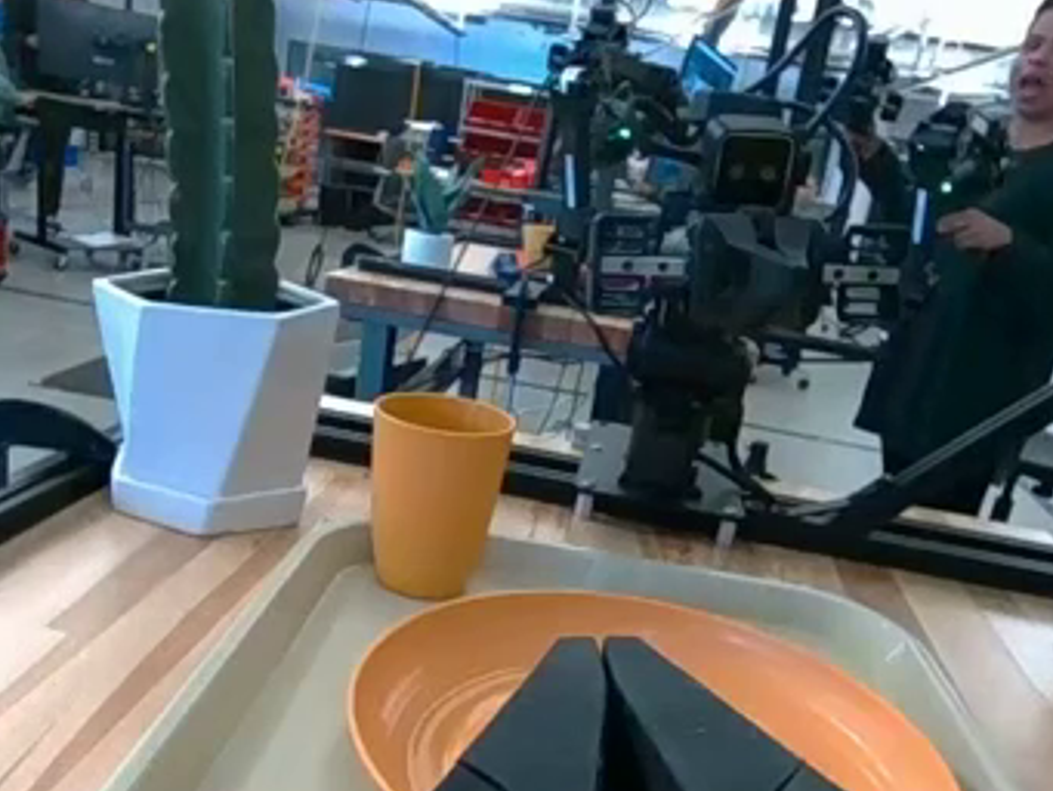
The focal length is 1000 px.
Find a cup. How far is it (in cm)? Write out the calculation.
Position in the image: (443, 437)
Endpoints: (375, 492), (496, 500)
Apparent size = √((496 − 375)² + (500 − 492)²) = 121 px
Actual size ≈ 6.7 cm
Distance from the camera = focal length × actual size / apparent size = 1000 × 6.7 / 121 = 55.4 cm
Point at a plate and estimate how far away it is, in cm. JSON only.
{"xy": [443, 668], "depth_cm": 46.1}
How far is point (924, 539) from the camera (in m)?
0.775
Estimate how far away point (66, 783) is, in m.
0.376
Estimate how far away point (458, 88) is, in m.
3.937
